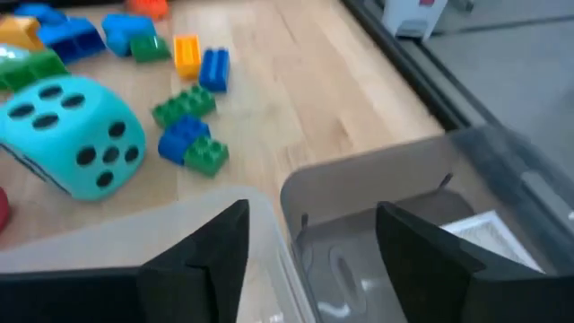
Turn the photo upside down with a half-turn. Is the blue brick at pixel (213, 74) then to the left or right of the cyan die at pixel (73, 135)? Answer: left
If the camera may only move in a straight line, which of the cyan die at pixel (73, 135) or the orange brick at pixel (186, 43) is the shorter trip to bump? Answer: the cyan die
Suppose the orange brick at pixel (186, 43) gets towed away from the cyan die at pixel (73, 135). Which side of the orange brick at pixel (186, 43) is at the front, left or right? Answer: right
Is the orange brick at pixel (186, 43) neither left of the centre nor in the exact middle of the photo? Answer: no
